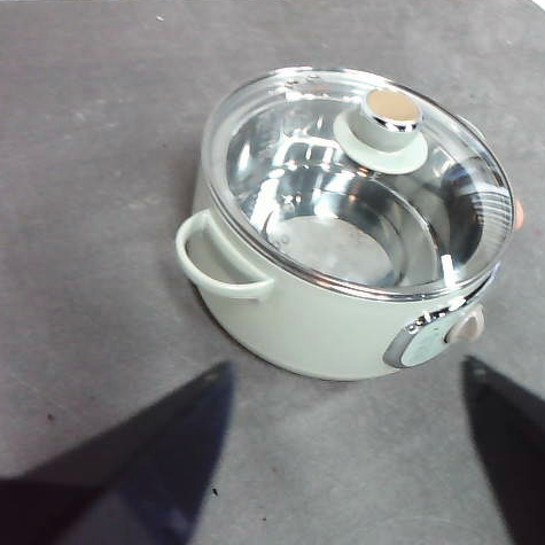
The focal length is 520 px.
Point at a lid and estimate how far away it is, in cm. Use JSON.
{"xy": [379, 217], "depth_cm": 51.3}
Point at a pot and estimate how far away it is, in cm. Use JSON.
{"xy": [343, 240], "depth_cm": 51.0}
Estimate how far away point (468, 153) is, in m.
0.448
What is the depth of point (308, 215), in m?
0.510
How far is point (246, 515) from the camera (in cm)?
35.6
